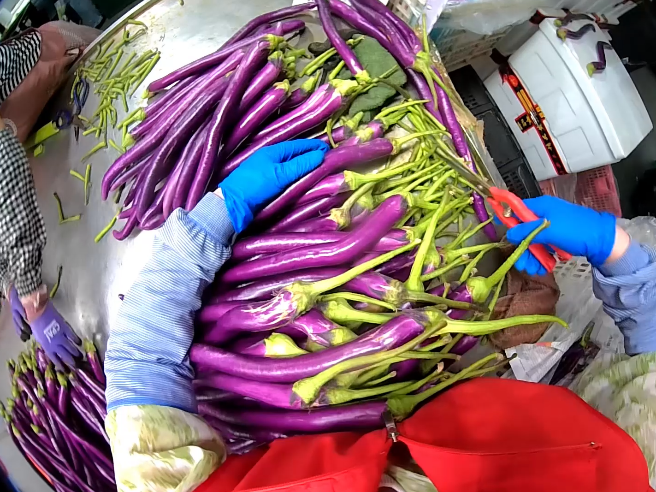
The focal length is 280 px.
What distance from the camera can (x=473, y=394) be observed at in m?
0.23

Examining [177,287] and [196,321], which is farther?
[196,321]

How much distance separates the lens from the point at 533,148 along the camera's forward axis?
77.0 centimetres

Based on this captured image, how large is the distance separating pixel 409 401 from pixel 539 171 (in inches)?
39.12

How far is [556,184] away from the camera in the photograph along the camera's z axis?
2.978 ft

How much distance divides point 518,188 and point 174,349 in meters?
0.94

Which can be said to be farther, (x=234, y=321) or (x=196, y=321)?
(x=196, y=321)

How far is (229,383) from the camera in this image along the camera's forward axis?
0.834ft

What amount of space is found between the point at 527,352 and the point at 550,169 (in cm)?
72.2

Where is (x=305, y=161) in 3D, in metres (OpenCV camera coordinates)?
(-0.026, -0.094, 0.307)

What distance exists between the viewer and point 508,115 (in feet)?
2.66

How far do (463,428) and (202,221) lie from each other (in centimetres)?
30.3

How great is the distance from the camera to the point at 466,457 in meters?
0.11

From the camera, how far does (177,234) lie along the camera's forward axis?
253 mm

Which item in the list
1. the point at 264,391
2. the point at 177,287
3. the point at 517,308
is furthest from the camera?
the point at 517,308

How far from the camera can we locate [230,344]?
273mm

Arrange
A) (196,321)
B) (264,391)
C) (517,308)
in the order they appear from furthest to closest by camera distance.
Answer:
(517,308) → (196,321) → (264,391)

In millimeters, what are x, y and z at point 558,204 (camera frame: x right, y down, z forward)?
(233, -41, 215)

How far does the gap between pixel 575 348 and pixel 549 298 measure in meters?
0.57

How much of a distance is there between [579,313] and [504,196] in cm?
32.2

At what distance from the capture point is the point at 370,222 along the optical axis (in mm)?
272

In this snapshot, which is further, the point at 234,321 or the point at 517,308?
the point at 517,308

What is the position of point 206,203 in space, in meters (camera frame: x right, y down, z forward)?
(-0.127, -0.042, 0.272)
